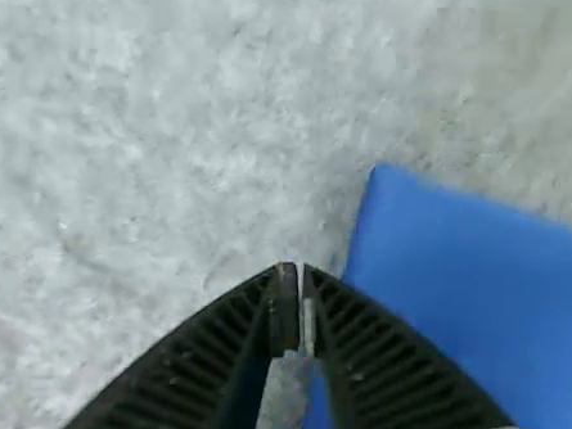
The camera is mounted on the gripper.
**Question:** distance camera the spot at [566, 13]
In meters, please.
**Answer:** 0.153 m

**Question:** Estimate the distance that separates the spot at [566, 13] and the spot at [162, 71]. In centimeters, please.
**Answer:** 10.8 cm

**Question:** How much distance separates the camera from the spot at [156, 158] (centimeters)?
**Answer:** 14.7 cm

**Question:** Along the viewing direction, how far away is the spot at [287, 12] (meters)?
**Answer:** 0.144 m

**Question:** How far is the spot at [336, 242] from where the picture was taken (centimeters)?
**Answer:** 15.7 cm

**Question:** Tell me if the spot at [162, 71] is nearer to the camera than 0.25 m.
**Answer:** Yes

